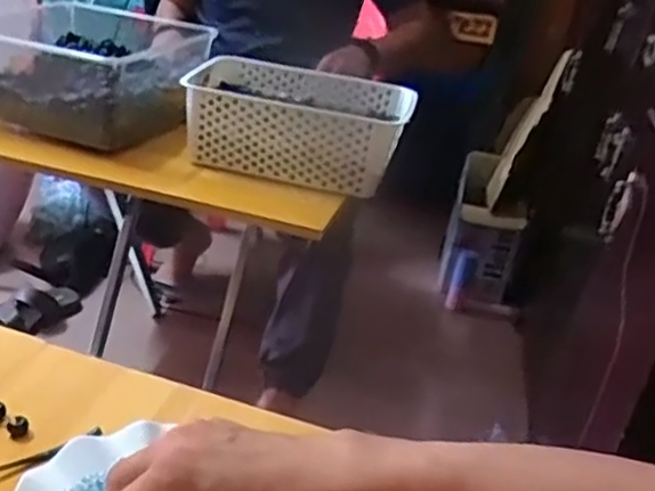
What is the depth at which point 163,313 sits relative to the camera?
5.319 ft

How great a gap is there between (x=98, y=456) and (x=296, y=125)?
634 millimetres

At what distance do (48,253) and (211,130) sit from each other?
846 millimetres

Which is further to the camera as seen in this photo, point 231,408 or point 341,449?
point 231,408

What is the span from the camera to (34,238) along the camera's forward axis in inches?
72.46

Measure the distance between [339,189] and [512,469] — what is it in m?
0.68

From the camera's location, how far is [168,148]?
112.3cm

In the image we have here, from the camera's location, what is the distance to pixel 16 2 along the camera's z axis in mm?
1518

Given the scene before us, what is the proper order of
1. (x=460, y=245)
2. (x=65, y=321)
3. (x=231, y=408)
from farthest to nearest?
1. (x=460, y=245)
2. (x=65, y=321)
3. (x=231, y=408)

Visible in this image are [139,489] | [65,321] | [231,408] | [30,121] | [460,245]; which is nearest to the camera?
[139,489]

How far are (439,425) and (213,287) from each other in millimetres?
590

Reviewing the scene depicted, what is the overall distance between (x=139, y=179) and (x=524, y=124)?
120.9 centimetres

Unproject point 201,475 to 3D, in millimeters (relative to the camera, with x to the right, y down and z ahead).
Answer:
(-65, 118, 377)

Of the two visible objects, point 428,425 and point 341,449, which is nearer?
point 341,449

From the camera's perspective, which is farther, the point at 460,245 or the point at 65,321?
the point at 460,245

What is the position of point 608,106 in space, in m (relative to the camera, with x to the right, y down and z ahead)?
(0.521, -0.256, 1.551)

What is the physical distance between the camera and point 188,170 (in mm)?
1057

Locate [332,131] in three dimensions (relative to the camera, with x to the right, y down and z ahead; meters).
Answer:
(0.003, -0.148, 1.030)

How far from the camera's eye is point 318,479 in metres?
0.40

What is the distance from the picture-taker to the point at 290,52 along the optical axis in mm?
1716

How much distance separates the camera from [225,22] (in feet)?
5.24

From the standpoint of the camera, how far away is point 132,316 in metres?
1.61

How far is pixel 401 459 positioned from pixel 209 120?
2.362ft
